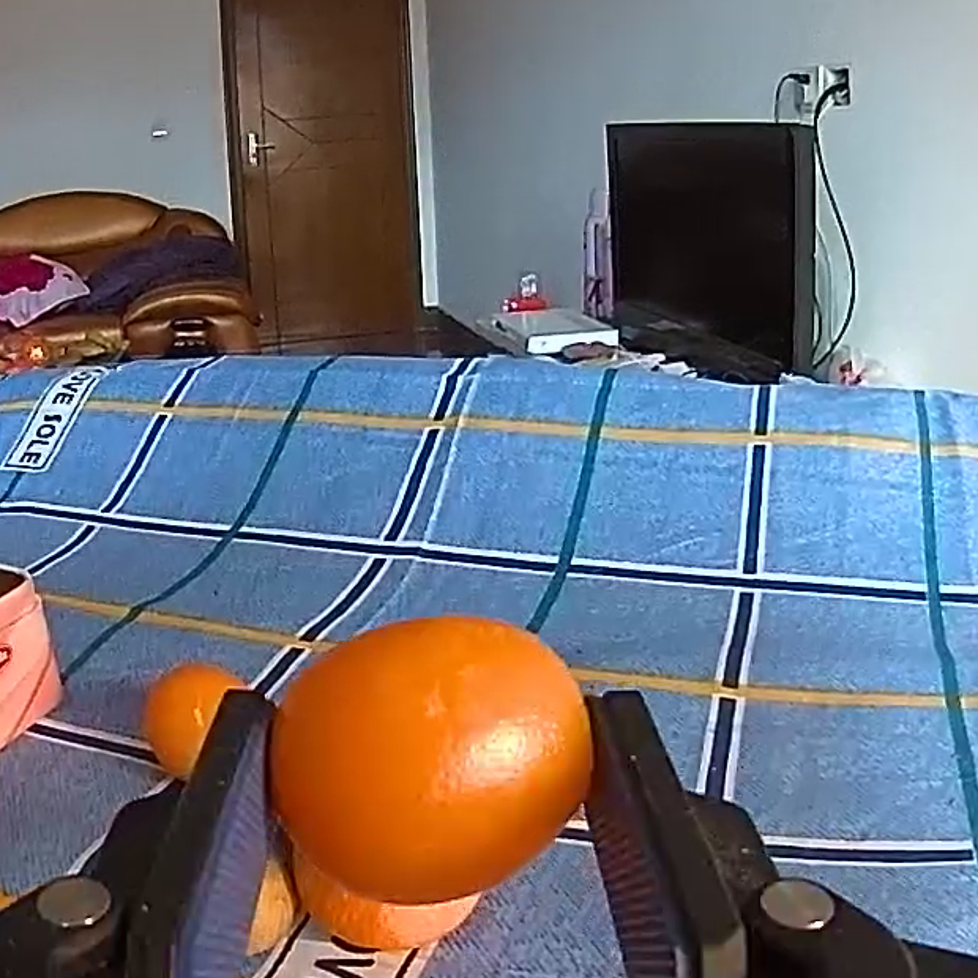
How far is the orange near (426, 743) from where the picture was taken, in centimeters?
About 10.2 cm
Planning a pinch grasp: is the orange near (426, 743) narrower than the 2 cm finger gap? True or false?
False
